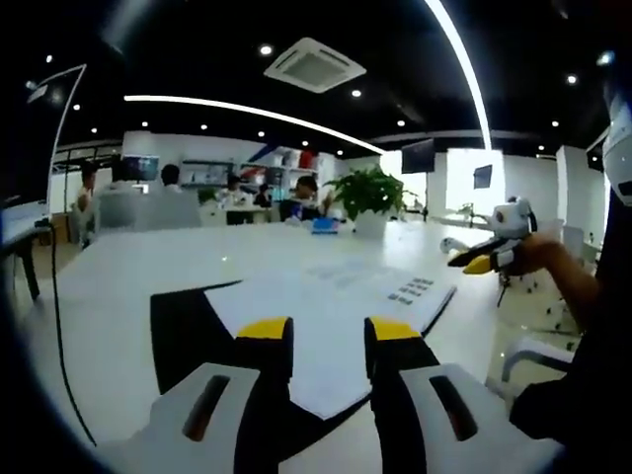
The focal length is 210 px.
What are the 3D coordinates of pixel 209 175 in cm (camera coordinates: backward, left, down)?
(-438.8, 279.8, -136.8)

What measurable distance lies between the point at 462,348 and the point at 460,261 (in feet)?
0.572

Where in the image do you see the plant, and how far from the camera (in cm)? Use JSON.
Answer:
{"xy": [367, 193], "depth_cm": 82.6}

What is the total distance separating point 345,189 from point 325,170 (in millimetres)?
5930

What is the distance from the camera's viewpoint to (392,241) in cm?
87.1

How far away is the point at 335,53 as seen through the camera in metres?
1.656

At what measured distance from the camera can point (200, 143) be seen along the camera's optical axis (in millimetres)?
4123

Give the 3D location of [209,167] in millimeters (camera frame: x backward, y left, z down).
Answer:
(-4365, 2810, -1566)

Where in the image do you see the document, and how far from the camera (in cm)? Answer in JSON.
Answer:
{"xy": [326, 301], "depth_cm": 31.5}

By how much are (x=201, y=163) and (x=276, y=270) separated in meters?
5.015

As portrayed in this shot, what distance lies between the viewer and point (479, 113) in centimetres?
243.4

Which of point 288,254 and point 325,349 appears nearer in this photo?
point 325,349

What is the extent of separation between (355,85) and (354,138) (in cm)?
245.3

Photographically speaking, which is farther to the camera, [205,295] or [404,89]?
[404,89]

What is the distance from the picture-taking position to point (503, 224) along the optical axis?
0.279 metres

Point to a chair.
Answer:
(533, 355)

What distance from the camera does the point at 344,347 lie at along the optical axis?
20.9 centimetres

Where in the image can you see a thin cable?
[58,326]

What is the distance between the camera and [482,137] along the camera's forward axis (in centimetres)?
374.5

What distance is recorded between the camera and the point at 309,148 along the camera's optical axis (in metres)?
6.330
